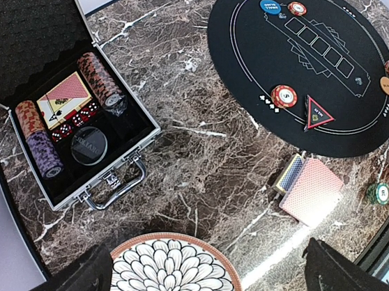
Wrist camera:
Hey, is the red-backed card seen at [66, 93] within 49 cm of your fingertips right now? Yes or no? yes
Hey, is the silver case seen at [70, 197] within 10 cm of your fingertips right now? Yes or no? no
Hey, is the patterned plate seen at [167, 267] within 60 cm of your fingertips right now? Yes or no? yes
